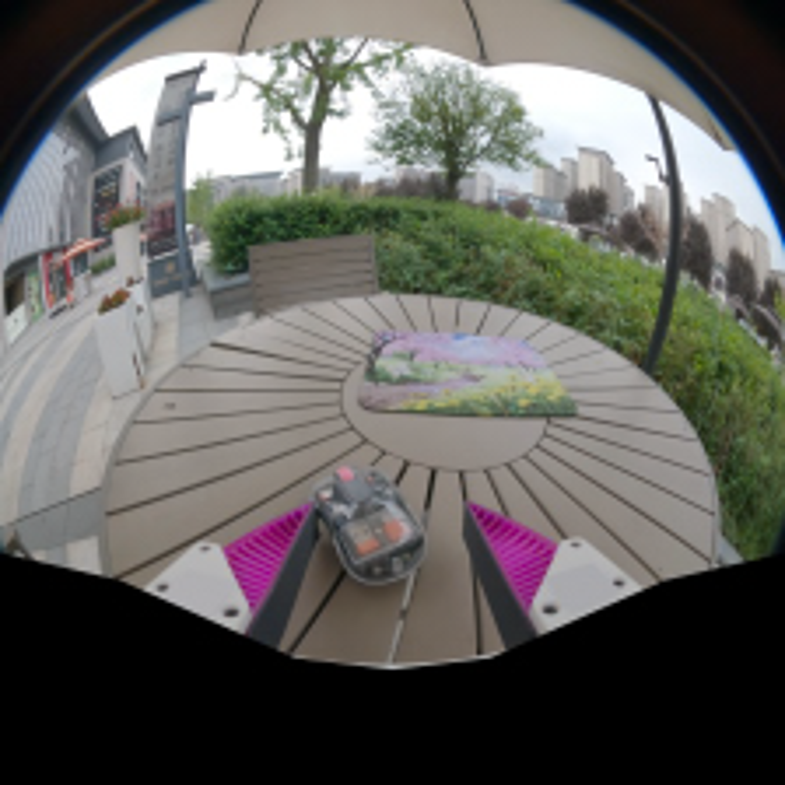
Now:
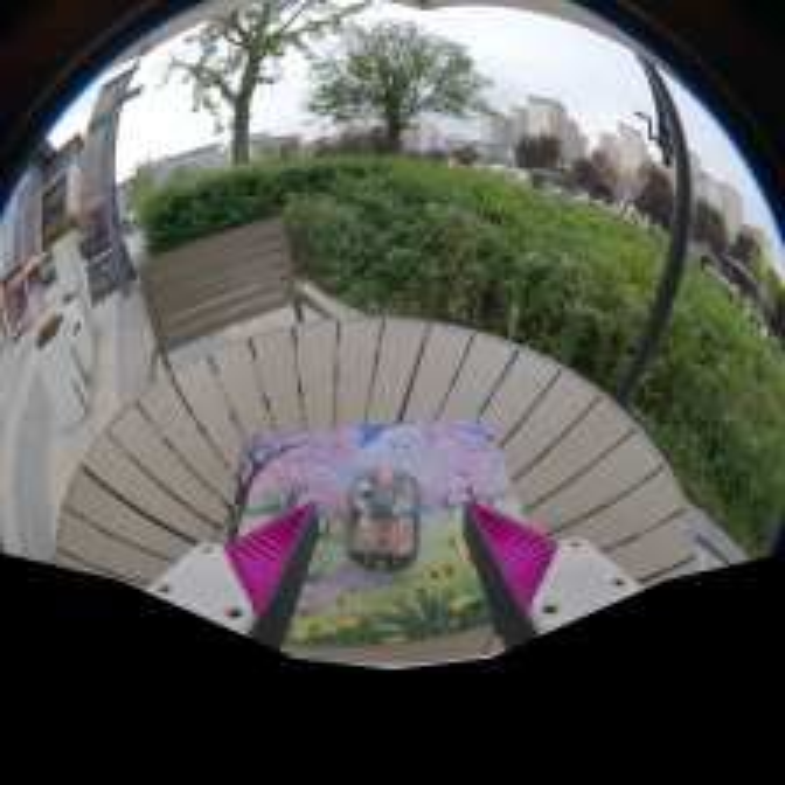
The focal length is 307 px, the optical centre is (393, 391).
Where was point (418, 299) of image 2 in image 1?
hidden
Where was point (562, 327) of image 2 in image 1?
hidden
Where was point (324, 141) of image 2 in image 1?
[383, 183]
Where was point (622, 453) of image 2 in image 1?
[622, 374]
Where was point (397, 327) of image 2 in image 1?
[468, 305]
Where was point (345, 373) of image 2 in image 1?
[437, 317]
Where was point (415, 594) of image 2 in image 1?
[492, 396]
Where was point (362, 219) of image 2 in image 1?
[425, 257]
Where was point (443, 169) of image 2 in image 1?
[498, 219]
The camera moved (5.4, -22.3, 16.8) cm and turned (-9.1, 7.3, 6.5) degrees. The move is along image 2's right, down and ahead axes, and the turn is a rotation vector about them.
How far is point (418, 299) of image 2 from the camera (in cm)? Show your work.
Match in image 1: hidden, so can't triangulate
Estimated depth ≈ 195.7 cm
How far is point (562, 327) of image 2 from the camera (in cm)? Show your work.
Match in image 1: hidden, so can't triangulate
Estimated depth ≈ 132.4 cm
